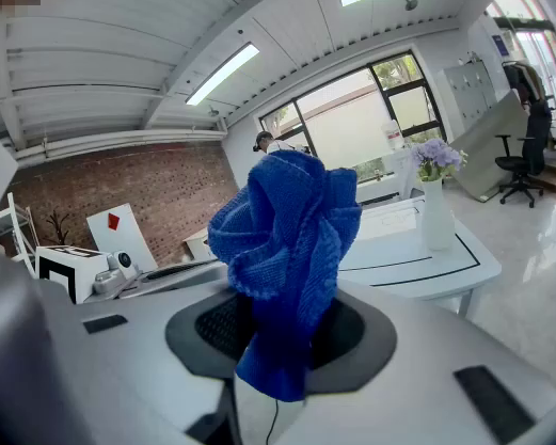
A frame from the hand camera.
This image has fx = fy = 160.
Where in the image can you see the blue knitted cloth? column 289, row 228
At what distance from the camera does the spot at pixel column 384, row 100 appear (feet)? Approx. 6.9 ft.
